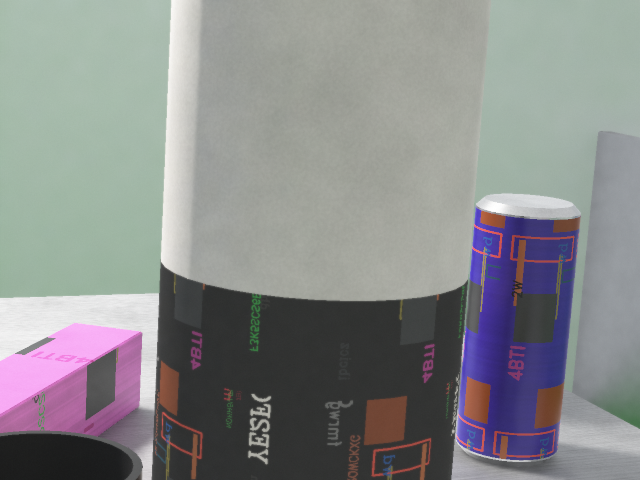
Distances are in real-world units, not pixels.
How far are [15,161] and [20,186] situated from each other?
6.0 centimetres

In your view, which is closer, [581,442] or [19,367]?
[19,367]

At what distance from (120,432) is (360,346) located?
37.7 cm

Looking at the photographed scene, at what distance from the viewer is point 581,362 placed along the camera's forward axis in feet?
11.084

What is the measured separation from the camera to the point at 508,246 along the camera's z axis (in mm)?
661

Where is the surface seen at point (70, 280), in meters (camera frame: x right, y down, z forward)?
(-0.599, 0.097, 3.215)

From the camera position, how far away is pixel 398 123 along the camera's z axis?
0.338 metres

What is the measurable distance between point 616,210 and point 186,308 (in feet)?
9.748

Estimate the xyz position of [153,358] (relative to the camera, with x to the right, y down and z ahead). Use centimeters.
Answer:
(-10.4, 7.4, 83.8)

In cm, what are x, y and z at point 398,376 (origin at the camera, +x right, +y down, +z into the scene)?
(2.1, 3.6, 35.2)

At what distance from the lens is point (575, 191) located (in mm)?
3320

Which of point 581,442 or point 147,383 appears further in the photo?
point 147,383

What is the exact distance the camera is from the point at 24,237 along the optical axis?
125.29 inches

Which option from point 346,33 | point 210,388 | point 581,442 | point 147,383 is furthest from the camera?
point 147,383

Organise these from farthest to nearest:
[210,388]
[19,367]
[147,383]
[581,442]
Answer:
[147,383] > [581,442] > [19,367] > [210,388]

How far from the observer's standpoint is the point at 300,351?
13.56 inches

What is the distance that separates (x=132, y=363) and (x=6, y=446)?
27.0cm

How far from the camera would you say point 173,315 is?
1.194 ft

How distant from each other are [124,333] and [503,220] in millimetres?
216

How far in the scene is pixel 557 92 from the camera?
3267 mm

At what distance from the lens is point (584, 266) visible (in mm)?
3360

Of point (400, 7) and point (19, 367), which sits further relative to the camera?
point (19, 367)

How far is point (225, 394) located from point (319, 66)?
0.294ft
